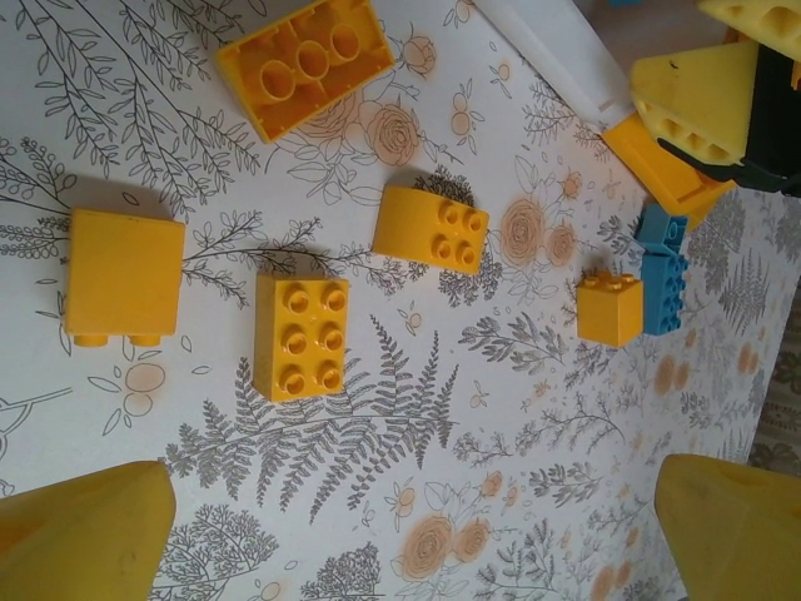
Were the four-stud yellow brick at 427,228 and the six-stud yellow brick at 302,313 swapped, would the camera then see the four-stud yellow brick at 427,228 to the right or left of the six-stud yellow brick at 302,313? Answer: left
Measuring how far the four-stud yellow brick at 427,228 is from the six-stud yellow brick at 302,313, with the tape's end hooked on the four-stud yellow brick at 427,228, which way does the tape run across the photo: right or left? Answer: left
